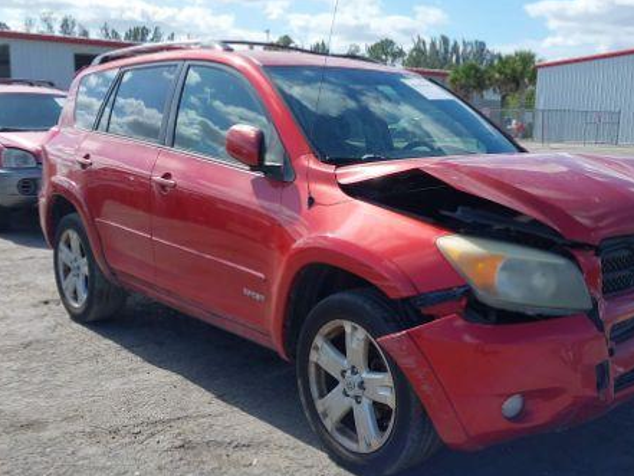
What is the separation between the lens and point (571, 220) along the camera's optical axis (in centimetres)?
297

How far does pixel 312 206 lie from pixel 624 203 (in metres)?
1.37

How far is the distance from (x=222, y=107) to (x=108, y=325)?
218 centimetres

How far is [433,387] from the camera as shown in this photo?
289 centimetres

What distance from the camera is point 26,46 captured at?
3467 cm

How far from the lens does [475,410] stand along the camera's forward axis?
2809mm

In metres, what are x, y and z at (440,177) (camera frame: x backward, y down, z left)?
(-3.09, -0.24, -0.50)

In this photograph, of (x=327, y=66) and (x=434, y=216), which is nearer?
(x=434, y=216)

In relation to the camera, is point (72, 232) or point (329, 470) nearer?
point (329, 470)

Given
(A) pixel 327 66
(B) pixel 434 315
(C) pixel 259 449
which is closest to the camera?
(B) pixel 434 315

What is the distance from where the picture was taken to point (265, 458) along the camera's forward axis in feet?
11.6

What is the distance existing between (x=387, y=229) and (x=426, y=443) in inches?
35.1

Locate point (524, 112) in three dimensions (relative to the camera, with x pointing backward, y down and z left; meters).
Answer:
(-45.31, -7.46, -12.36)

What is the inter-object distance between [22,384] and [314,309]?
2068mm

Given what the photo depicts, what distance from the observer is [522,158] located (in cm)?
366

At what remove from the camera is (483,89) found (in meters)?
63.1

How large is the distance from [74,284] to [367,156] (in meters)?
2.91

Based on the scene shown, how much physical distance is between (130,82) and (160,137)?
766mm

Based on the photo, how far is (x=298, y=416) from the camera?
4.01 meters

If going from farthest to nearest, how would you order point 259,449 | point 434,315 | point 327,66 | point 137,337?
point 137,337
point 327,66
point 259,449
point 434,315

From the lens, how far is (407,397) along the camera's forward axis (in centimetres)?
302

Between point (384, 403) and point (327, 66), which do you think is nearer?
point (384, 403)

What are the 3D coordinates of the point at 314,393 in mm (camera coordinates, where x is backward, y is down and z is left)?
(-3523, 720, 13)
